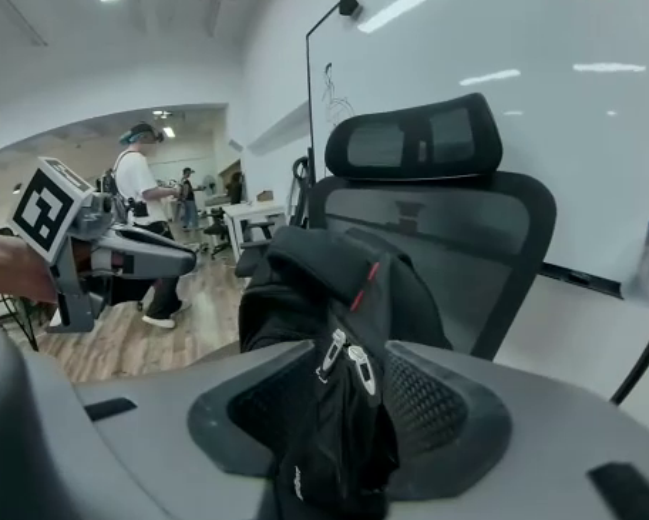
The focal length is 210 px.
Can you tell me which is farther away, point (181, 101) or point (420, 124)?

point (181, 101)

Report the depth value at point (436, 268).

0.4 metres

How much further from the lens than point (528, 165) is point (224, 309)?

1.6 metres

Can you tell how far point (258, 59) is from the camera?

1.6 metres

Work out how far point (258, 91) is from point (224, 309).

2.1 metres

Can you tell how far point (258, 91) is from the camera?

1.8 metres

